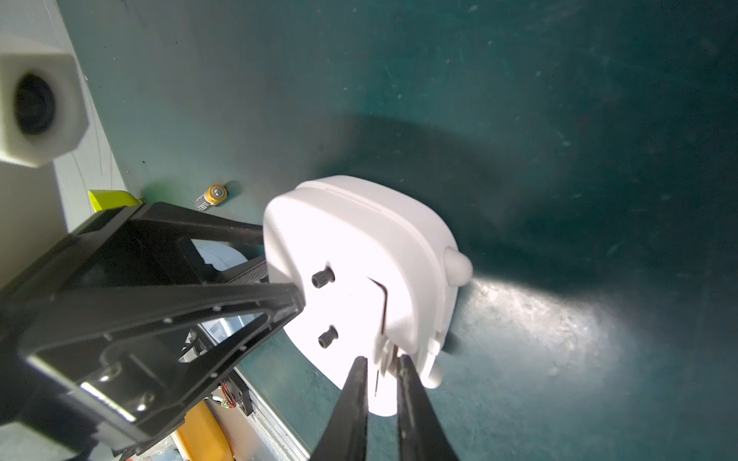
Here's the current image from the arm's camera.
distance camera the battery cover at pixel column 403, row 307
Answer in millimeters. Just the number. 93
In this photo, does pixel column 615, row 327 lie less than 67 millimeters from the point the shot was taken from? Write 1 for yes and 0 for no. 0
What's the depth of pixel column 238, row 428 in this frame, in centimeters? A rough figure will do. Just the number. 50
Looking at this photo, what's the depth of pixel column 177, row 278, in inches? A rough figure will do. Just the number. 6
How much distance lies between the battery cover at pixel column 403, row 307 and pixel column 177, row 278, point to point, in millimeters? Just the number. 145
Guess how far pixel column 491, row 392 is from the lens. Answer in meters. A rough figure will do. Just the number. 0.12
